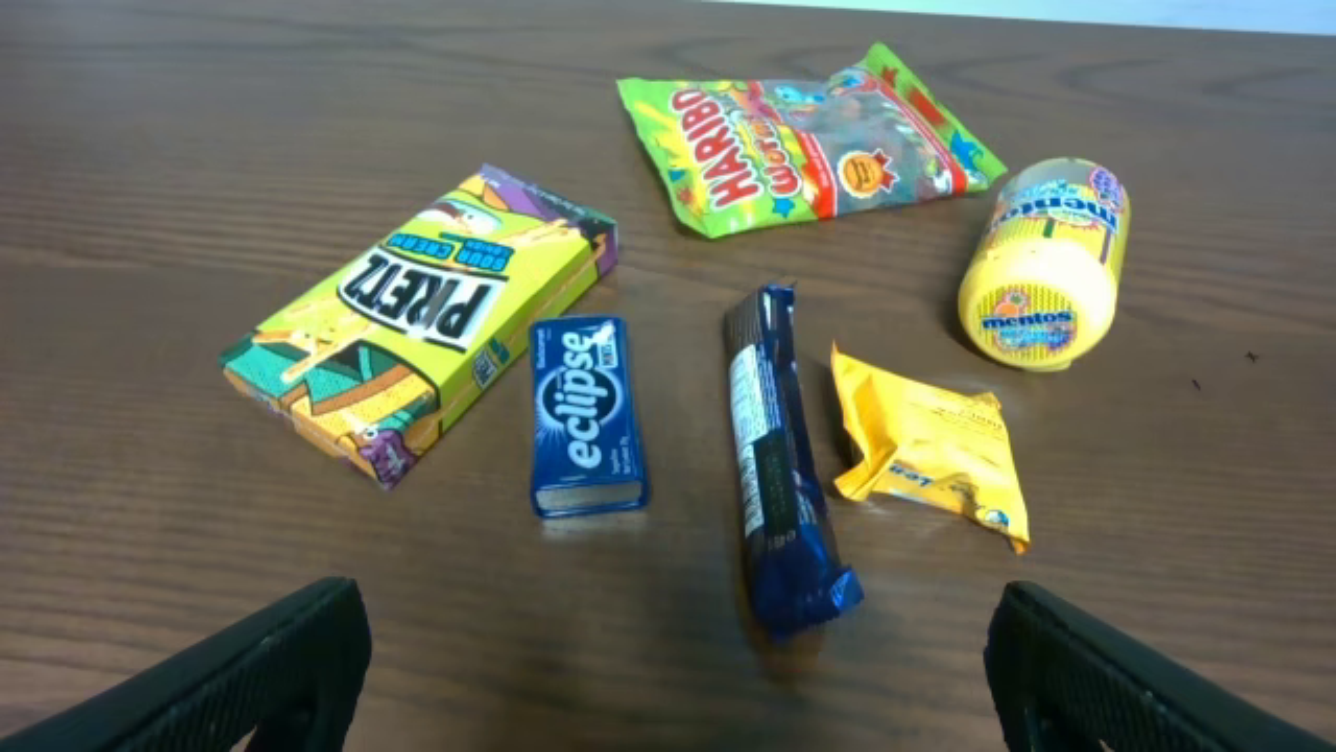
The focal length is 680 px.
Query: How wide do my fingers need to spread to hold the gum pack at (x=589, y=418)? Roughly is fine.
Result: Close to 0.03 m.
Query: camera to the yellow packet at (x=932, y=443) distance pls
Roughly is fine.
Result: 0.22 m.
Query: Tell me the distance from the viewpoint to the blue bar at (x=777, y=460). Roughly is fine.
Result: It's 0.23 m away.
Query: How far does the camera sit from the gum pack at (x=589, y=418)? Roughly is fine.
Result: 0.24 m or so.
